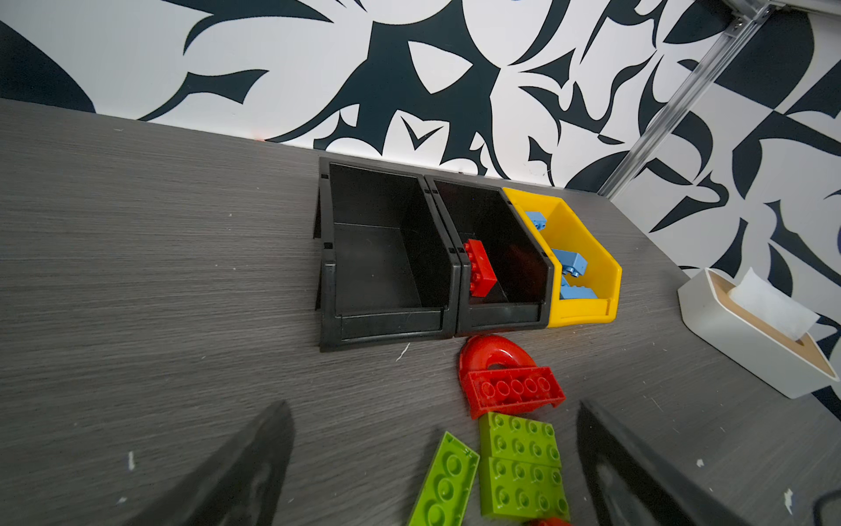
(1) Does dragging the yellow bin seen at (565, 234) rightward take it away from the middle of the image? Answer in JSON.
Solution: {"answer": "yes"}
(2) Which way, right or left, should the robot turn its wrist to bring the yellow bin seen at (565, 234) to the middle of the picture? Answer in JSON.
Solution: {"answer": "right"}
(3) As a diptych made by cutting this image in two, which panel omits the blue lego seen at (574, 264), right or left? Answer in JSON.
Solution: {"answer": "left"}
